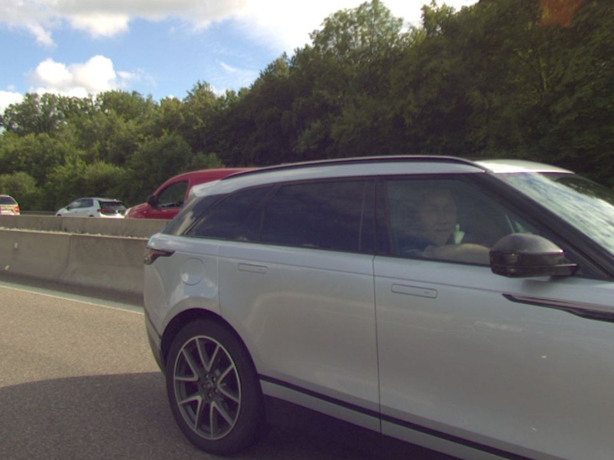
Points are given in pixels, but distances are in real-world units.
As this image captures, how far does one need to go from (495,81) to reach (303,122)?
20.0m

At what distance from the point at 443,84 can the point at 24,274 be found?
34882mm

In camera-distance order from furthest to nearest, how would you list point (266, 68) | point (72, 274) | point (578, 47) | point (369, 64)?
point (266, 68), point (369, 64), point (578, 47), point (72, 274)

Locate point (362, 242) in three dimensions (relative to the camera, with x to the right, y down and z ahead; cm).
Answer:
(32, 6, 374)

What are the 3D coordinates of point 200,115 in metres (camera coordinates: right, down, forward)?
(-11.48, -12.04, 67.62)

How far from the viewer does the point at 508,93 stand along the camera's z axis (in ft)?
139

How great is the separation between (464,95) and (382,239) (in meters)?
40.3

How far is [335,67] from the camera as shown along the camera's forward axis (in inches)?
2101

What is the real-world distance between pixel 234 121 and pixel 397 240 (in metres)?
60.4

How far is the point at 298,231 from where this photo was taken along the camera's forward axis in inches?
207

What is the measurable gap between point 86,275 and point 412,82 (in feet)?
122

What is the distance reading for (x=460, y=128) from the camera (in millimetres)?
46105

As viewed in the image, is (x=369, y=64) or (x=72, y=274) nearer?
(x=72, y=274)

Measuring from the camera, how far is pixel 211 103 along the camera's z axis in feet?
217

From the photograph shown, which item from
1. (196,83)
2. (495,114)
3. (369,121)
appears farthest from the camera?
(196,83)

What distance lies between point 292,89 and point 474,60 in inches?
643

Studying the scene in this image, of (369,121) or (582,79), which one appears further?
(369,121)

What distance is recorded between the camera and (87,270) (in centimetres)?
1024

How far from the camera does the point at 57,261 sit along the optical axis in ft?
35.3

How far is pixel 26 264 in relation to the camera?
1136 centimetres

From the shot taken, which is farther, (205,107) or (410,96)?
(205,107)

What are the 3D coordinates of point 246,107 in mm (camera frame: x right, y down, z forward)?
(-5566, -10940, 57685)

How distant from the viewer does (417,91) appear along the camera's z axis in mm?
44875
